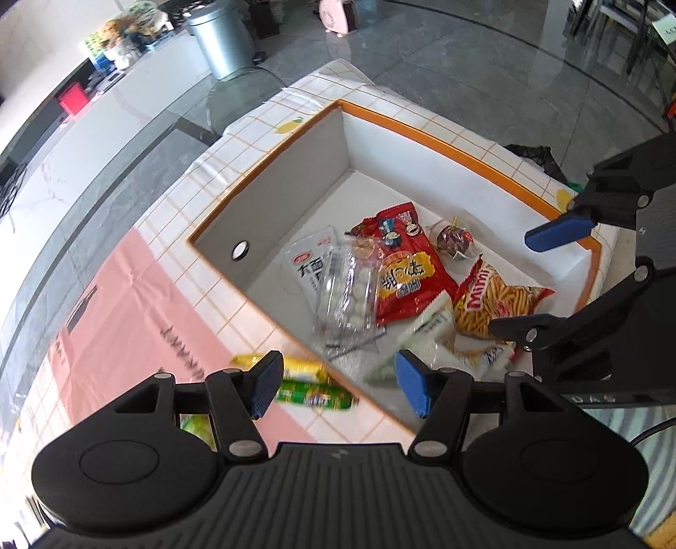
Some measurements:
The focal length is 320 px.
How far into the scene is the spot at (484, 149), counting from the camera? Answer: 0.378 m
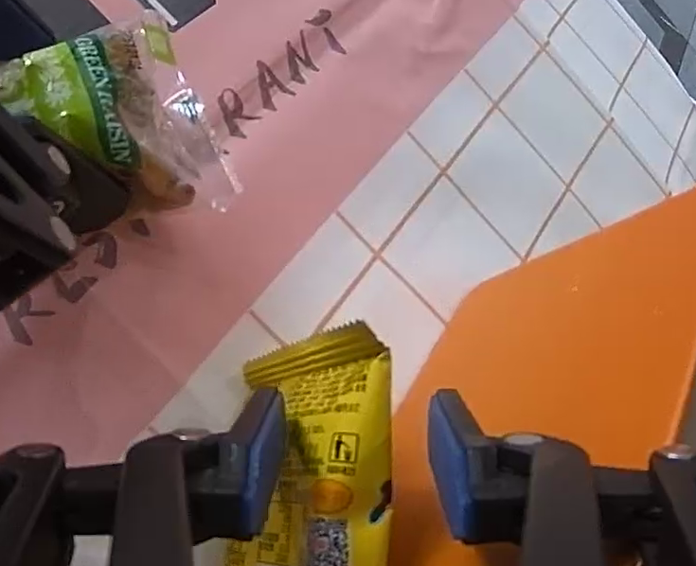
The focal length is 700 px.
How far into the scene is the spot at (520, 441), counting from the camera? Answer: 0.100 m
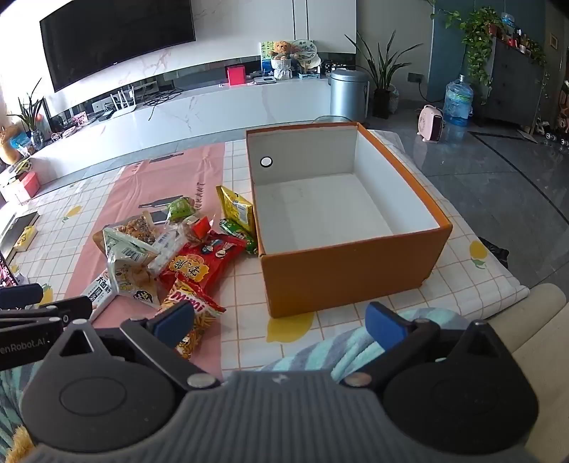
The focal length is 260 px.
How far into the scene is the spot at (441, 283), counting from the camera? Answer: 0.325 m
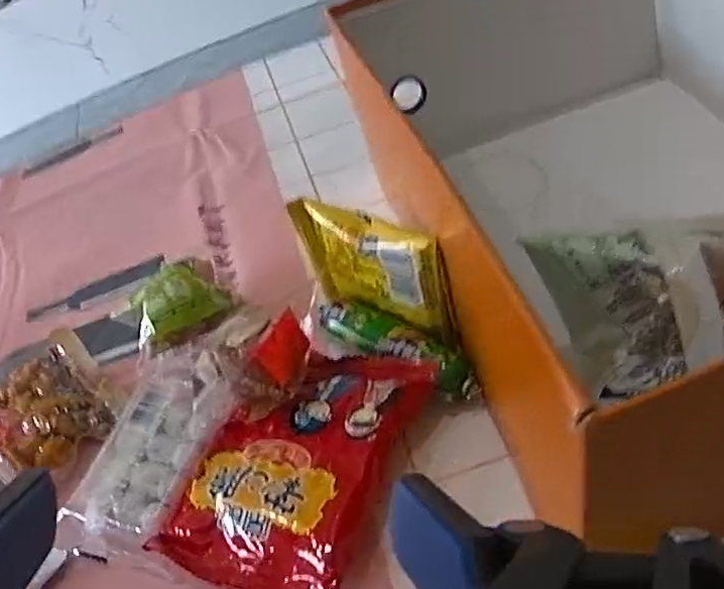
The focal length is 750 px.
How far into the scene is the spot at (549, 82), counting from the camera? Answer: 0.445 m
